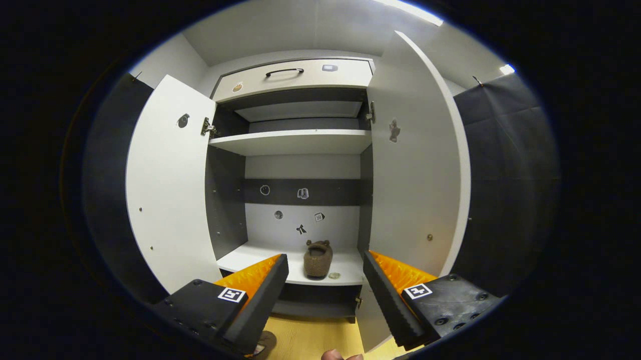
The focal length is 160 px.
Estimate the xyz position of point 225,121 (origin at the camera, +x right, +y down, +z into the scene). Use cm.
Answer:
(-33.3, -24.3, 44.3)

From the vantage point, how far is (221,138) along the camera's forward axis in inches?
15.12

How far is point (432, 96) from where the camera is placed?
11.7cm

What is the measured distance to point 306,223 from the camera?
0.658 meters

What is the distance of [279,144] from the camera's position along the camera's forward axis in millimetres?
474

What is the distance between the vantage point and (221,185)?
0.479 metres

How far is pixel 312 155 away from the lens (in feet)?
2.187

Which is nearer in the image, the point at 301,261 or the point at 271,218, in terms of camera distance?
the point at 301,261

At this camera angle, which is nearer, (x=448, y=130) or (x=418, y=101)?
(x=448, y=130)

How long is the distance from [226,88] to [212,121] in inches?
5.33

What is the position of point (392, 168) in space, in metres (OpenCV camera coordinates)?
(0.122, -0.031, 0.258)

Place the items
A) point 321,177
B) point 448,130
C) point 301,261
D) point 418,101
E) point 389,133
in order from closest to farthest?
point 448,130 → point 418,101 → point 389,133 → point 301,261 → point 321,177

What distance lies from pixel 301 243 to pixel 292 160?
407mm

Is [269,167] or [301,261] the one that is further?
[269,167]

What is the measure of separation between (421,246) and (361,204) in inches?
17.29

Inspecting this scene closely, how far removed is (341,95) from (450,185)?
0.431m

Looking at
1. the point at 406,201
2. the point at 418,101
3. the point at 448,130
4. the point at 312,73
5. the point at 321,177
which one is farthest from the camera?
the point at 321,177

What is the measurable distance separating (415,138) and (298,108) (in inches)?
18.62

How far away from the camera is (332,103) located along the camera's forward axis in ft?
1.576

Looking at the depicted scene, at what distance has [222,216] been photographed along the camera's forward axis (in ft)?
1.570

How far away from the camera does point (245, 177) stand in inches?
26.43

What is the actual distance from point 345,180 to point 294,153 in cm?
24.3

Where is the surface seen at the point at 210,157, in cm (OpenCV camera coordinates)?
(-34.3, -9.2, 40.5)
